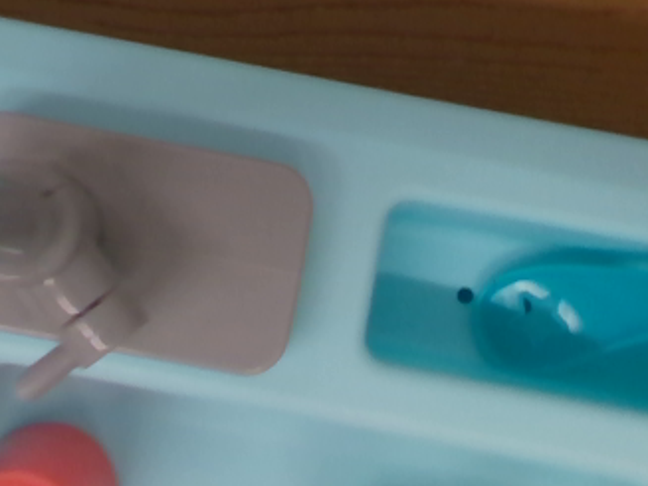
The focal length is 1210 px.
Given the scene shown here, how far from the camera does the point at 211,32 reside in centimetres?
39.2

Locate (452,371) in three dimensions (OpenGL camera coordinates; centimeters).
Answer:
(3.2, -3.2, -30.8)

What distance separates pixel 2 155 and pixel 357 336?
0.094 m

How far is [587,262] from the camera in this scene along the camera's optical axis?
1.062 ft

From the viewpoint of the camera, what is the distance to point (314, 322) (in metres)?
0.293

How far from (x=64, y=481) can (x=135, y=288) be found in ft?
0.201

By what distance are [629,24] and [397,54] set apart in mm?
76

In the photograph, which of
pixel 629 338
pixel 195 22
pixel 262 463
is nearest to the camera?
pixel 629 338

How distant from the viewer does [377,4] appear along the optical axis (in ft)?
1.305

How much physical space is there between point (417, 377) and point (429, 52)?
0.141 metres

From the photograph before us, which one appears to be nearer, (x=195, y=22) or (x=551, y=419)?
(x=551, y=419)

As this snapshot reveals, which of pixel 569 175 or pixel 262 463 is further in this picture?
pixel 262 463

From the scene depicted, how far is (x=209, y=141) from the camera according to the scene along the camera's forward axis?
0.956ft

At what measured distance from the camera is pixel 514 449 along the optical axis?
0.972 feet

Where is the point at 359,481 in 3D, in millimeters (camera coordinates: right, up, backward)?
(10, -69, -356)

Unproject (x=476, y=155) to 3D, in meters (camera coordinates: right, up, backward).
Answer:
(0.037, 0.021, -0.299)

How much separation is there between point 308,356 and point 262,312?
2.1 centimetres

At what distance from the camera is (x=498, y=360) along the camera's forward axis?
33.6 centimetres

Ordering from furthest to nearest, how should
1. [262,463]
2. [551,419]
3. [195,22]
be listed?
[195,22] > [262,463] > [551,419]

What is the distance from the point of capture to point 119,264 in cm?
27.4

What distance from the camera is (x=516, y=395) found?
0.297m

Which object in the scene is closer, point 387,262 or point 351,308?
point 351,308

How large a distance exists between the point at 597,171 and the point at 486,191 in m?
0.027
